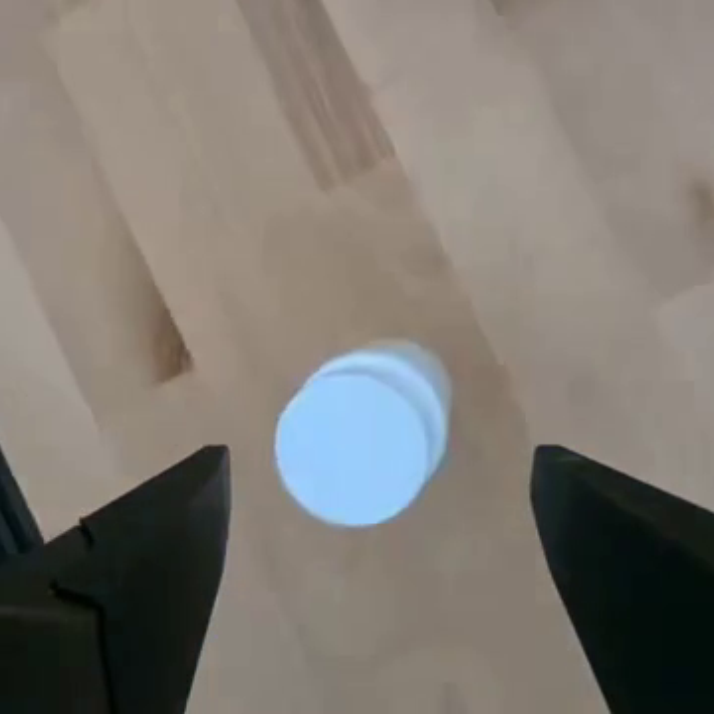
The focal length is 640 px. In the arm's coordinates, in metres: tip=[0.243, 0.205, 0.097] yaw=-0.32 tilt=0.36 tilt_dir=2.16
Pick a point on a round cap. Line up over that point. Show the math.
Round cap: at (350, 439)
Going straight down, the gripper lands at: (405, 427)
Gap right in the image ≈ -0.011 m
Gap up in the image ≈ -0.004 m
Image right, in the arm's axes = (cos(yaw), sin(yaw)) = (cos(-0.32), sin(-0.32)) = (0.949, -0.315)
Image up, in the arm's axes = (-sin(yaw), cos(yaw)) = (0.315, 0.949)
Move = gap right × image right + gap up × image up = -0.011 × (0.949, -0.315) + (-0.004) × (0.315, 0.949) = (-0.012, 0.000) m
Goal = tip + move = (0.243, 0.205) + (-0.012, 0.000) = (0.231, 0.205) m
Distance to move = √((-0.012)² + 0.000²) = 0.012 m
Lined up to begin with (within 0.02 m)? 0.012 < 0.02, so yes
